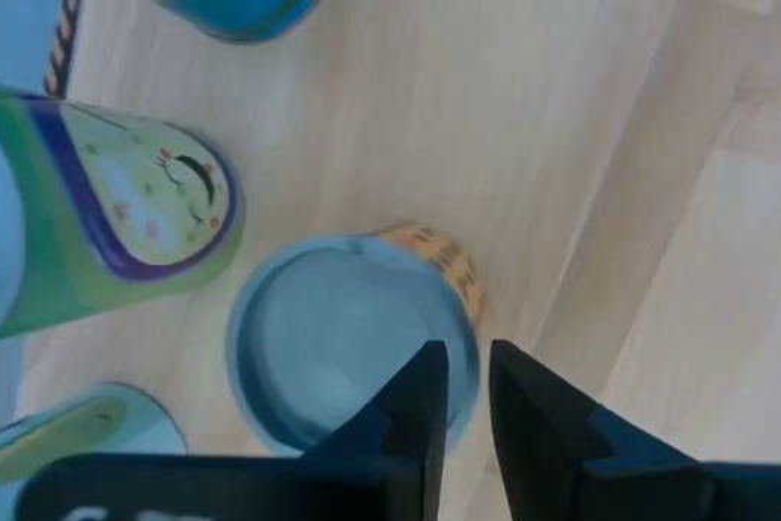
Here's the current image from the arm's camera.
When the pale blue can located at (223, 23) and the green can located at (89, 213) are slid together sideways, which edge of the pale blue can located at (223, 23) makes contact, right or left? left
After rotating this photo by 360 degrees, is the pale blue can located at (223, 23) to the left or right of the green can located at (89, 213)? right
If y increases upward from the bottom of the image, is the y of the green can located at (89, 213) minus the y of the pale blue can located at (223, 23) positive or negative? negative
If fog creeps into the image from the top edge, which of the green can located at (89, 213) or the pale blue can located at (223, 23) is swallowed first? the pale blue can
